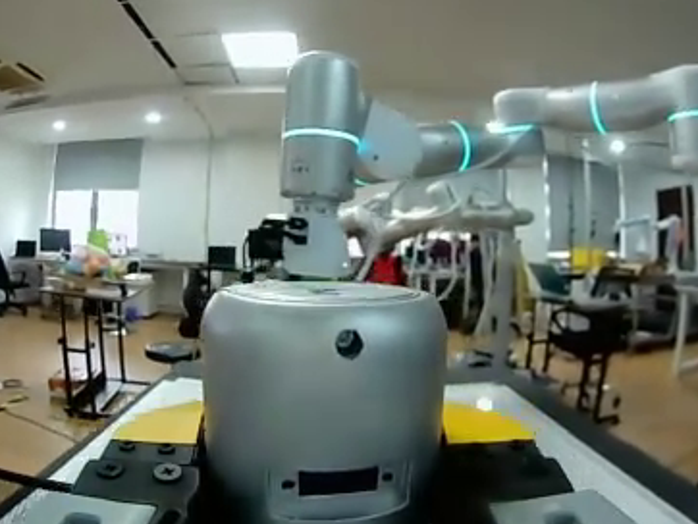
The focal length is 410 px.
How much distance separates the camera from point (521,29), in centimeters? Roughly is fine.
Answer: 254 cm
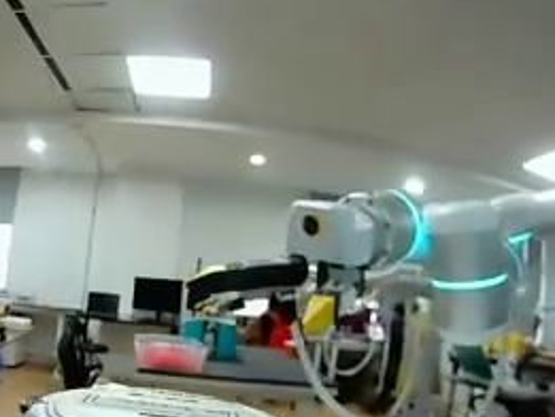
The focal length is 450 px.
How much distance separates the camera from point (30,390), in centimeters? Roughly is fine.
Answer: 338 cm
